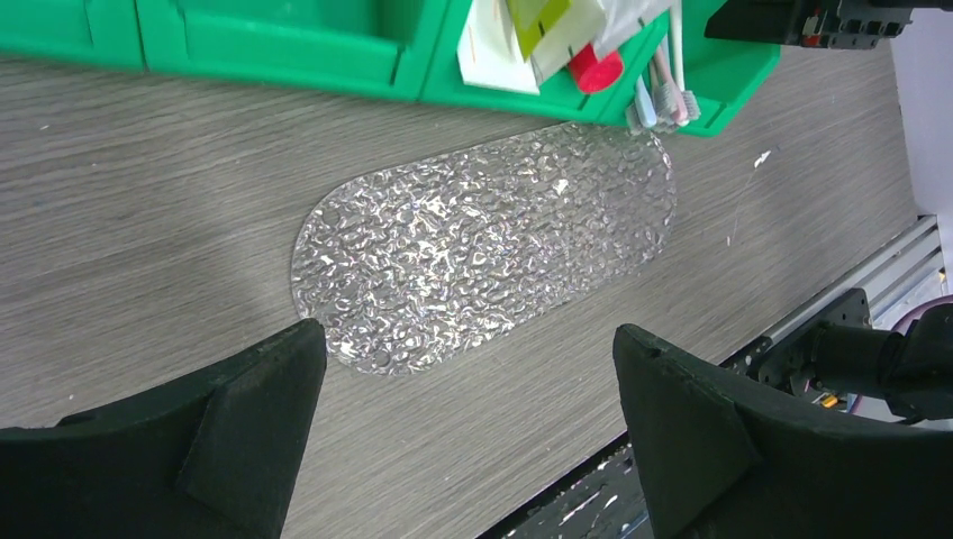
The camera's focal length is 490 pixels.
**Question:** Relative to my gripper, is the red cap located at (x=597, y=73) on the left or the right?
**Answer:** right

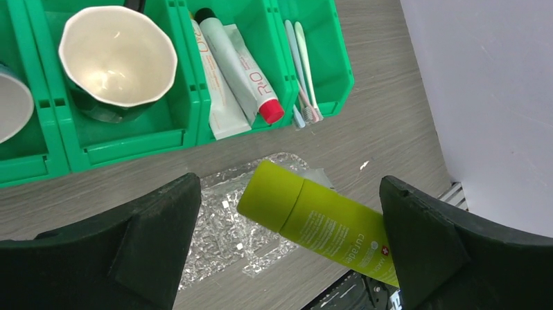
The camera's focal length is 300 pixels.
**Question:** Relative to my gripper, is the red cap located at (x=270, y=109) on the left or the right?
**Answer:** left

